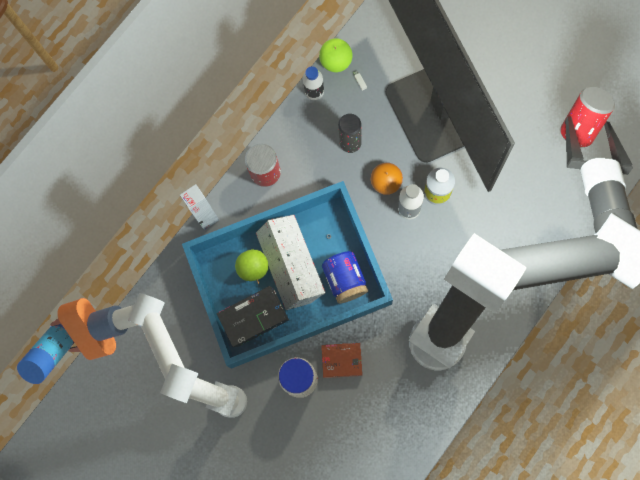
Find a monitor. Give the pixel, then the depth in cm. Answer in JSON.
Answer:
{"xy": [447, 94], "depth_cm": 196.6}

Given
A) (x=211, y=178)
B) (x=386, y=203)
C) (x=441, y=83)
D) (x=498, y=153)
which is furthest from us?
(x=211, y=178)

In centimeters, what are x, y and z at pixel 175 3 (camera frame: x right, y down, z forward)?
(-35.4, -58.0, 220.6)

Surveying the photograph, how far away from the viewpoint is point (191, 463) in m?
2.03

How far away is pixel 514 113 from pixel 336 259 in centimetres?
57.6

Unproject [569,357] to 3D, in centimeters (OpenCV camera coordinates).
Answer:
(73.5, 34.6, 264.9)

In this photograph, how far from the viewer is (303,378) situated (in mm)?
1939

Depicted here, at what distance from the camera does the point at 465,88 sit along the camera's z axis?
5.941 feet

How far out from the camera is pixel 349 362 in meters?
2.04

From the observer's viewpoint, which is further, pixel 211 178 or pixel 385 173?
pixel 211 178

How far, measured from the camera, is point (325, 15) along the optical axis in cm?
293.1

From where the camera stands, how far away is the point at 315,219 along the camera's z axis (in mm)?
2141

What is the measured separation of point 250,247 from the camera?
2133mm

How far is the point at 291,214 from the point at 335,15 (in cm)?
104.6

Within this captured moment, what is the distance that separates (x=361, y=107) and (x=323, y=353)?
24.03 inches

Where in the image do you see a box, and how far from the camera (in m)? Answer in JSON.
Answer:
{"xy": [252, 316], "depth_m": 1.974}

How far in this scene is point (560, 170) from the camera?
2.14 metres

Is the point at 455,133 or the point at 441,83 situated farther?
the point at 455,133

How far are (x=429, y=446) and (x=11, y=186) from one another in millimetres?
1127
